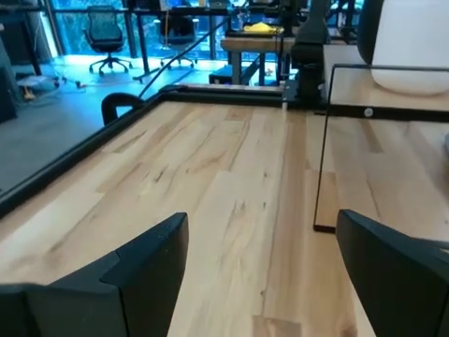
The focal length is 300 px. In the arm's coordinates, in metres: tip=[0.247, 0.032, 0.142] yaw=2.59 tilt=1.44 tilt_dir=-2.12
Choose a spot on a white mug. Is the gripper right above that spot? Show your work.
White mug: pixel (437, 42)
Going straight down, the gripper lands: below the image
Offset right in the image ≈ 0.175 m
Offset up in the image ≈ 0.208 m
Image right, in the arm's axes = (cos(yaw), sin(yaw)) = (cos(2.59), sin(2.59)) = (-0.852, 0.524)
Image up, in the arm's axes = (-sin(yaw), cos(yaw)) = (-0.524, -0.852)
Move = offset right × image right + offset up × image up = 0.175 × (-0.852, 0.524) + 0.208 × (-0.524, -0.852) = (-0.258, -0.086) m
New position = tip + move = (0.247, 0.032) + (-0.258, -0.086) = (-0.011, -0.054) m
Length of the move = √((-0.258)² + (-0.086)²) = 0.272 m
Lined up (within 0.02 m)? 0.272 ≥ 0.02, so no
